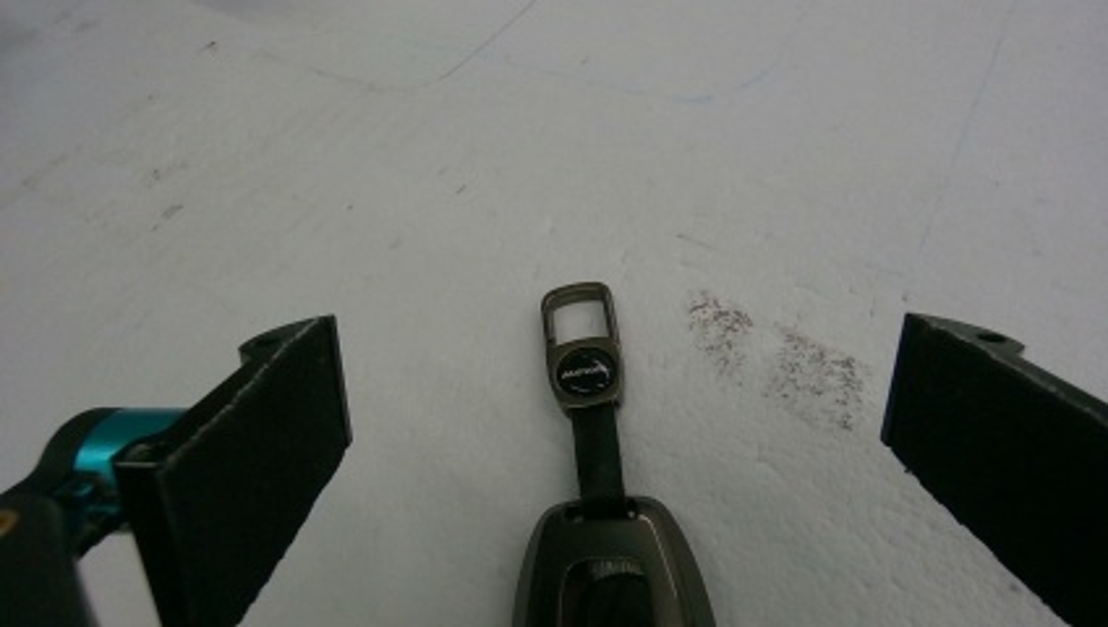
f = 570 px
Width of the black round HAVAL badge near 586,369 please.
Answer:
1.5 centimetres
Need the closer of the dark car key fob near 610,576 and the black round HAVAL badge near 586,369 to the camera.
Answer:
the dark car key fob
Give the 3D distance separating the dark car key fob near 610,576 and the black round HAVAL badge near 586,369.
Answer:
5.4 centimetres
